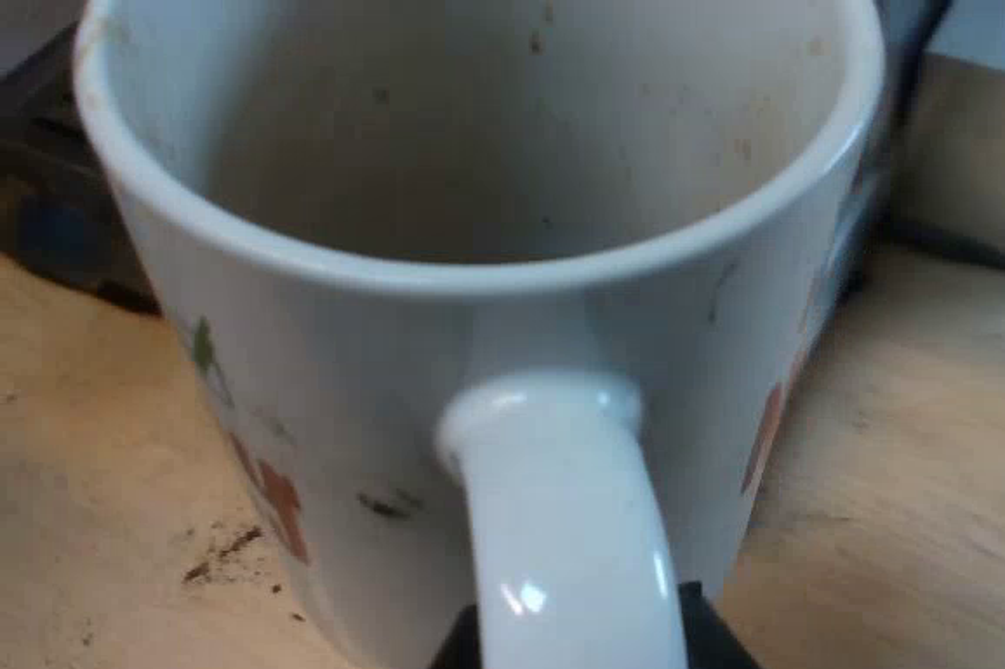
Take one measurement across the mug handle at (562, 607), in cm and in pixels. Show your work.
Actual span ≈ 1.6 cm
Endpoints: (480, 621), (676, 589)
Apparent span = √((676 − 480)² + (621 − 589)²) = 199 px
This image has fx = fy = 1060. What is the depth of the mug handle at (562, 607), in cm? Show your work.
Distance = focal length × actual span ÷ apparent span = 1060 × 1.6 ÷ 199 = 8.5 cm
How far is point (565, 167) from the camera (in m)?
0.174
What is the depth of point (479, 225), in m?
0.180
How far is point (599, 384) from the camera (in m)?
0.100
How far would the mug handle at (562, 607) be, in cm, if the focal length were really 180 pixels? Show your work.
Distance = focal length × actual span ÷ apparent span = 180 × 1.6 ÷ 199 = 1.4 cm
